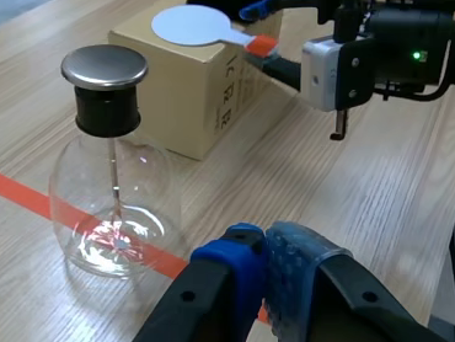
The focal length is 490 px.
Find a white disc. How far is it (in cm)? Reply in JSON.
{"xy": [182, 25], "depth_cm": 42.3}
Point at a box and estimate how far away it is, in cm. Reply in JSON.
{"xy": [196, 91], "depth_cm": 40.9}
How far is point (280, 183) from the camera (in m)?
0.452
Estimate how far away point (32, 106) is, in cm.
50.4
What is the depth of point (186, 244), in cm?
39.5
